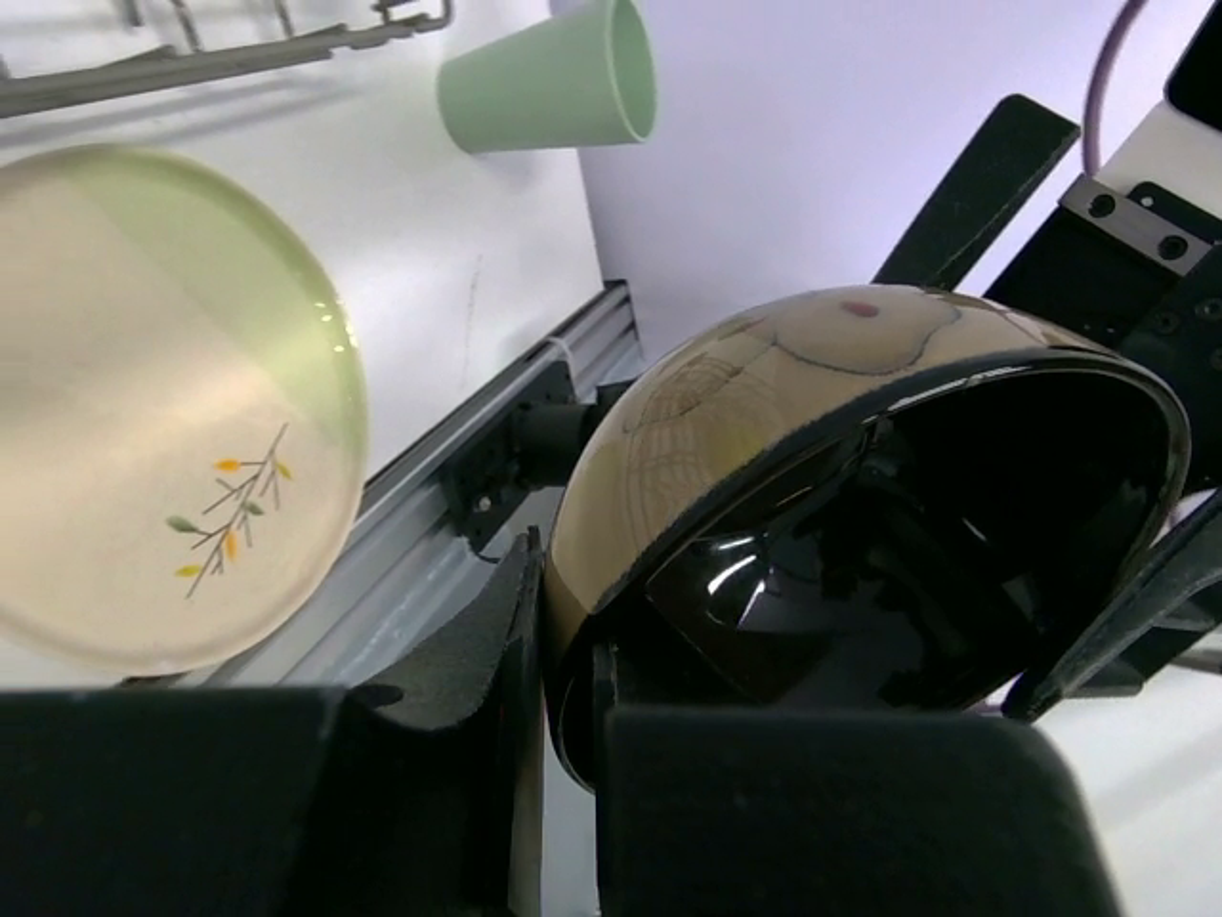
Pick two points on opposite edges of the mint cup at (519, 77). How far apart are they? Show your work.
Real size ≈ 14.3 cm
Opposite edges: (439, 82), (654, 69)
Size in the image = √((654 − 439)² + (82 − 69)²) = 215 px
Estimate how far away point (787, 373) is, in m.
0.10
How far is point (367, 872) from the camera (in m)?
0.04
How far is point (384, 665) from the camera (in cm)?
43.5
